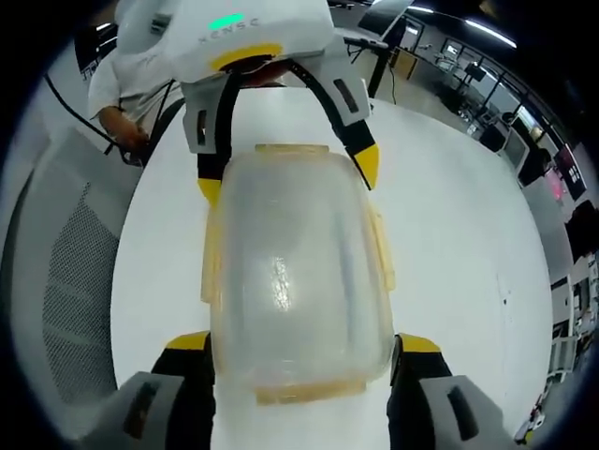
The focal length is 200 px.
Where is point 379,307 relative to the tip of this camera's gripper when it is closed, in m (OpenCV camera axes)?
(0.048, -0.003, 0.007)

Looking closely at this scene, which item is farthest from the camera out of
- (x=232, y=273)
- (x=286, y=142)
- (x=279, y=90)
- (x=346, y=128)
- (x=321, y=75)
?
(x=279, y=90)

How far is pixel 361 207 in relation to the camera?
0.169m

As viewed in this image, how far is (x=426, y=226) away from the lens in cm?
22.6

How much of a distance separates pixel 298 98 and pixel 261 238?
32.4 cm

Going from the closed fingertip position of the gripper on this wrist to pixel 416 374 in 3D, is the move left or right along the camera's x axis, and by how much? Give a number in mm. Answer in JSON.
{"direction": "right", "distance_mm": 35}

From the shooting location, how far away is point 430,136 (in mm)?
336

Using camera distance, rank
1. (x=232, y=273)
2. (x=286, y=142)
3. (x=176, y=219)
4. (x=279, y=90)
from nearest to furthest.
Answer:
(x=232, y=273) → (x=176, y=219) → (x=286, y=142) → (x=279, y=90)

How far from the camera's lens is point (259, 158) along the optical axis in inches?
6.50

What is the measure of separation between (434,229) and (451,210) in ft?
0.228

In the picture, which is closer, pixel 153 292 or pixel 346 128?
pixel 346 128

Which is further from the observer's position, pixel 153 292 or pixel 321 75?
pixel 153 292

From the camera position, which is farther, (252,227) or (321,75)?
(252,227)

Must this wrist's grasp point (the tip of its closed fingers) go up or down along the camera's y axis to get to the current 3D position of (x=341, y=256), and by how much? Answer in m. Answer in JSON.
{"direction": "up", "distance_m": 0.041}

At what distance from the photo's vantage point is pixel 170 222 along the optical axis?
193 millimetres

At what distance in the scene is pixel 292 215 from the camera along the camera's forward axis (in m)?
0.169

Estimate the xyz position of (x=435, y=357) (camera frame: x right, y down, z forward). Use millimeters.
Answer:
(62, 54, 62)

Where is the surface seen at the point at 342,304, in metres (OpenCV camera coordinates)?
(0.031, 0.049, 0.141)

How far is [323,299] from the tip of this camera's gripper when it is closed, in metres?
0.019

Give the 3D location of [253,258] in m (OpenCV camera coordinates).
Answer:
(-0.039, 0.016, 0.156)

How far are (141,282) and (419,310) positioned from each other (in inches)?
12.17

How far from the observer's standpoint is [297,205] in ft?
0.562

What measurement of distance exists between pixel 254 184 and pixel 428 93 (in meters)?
4.191

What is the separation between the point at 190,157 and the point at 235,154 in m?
0.071

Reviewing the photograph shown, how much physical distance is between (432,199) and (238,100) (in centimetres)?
39.6

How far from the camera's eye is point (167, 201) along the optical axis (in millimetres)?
204

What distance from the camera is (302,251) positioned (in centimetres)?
16.1
